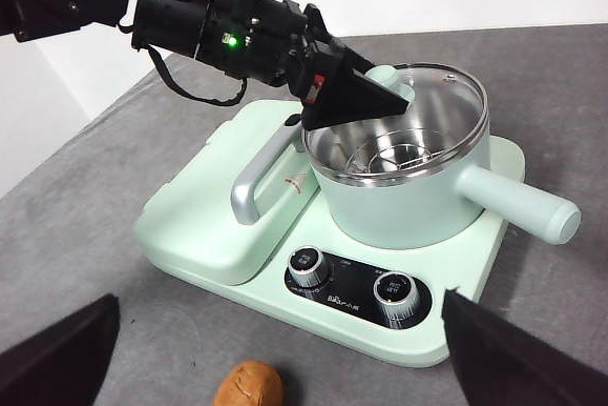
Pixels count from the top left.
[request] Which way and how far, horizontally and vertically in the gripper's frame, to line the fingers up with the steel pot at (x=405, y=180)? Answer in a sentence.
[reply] In the gripper's frame, pointing the fingers straight at the steel pot at (x=405, y=180) calls for a shift of 9.6 cm right and 4.9 cm down.
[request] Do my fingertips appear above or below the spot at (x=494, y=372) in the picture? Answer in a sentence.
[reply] The fingertips appear above the spot at (x=494, y=372) in the picture.
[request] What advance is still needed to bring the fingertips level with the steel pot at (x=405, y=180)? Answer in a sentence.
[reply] For the fingertips to be even with the steel pot at (x=405, y=180), the arm must advance 23.7 cm.
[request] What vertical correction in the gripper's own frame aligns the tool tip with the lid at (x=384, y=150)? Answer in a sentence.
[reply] The up/down move of the end effector in its own frame that lines it up with the lid at (x=384, y=150) is 5.1 cm down.
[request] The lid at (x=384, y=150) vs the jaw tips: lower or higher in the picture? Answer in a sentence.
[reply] In the picture, the lid at (x=384, y=150) appears higher than the jaw tips.
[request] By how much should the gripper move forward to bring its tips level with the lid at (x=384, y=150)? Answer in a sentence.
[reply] Counting only the direction the gripper points, the lid at (x=384, y=150) is ahead of the jaw tips by 32.6 cm.
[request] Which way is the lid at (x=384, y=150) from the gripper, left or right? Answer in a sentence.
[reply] Horizontally, the lid at (x=384, y=150) is offset from the gripper to the right.
